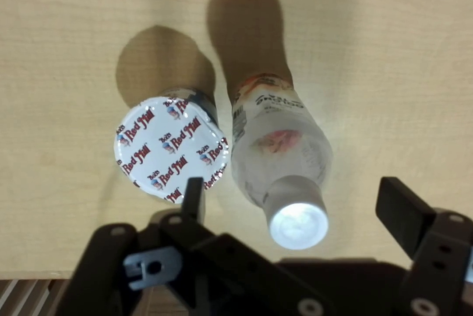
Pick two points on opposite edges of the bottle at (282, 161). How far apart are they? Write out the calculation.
Actual size ≈ 6.1 cm
Opposite edges: (231, 160), (330, 162)
Size in the image = √((330 - 231)² + (162 - 160)²) = 99 px
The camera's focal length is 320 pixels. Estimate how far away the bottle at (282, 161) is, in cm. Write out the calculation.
Depth = focal length × actual size / size in the image = 320 × 6.1 / 99 = 19.7 cm
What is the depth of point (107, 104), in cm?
34.3
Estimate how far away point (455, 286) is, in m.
0.078
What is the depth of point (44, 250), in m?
0.432
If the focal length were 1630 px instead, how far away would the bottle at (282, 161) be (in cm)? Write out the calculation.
Depth = focal length × actual size / size in the image = 1630 × 6.1 / 99 = 100.4 cm
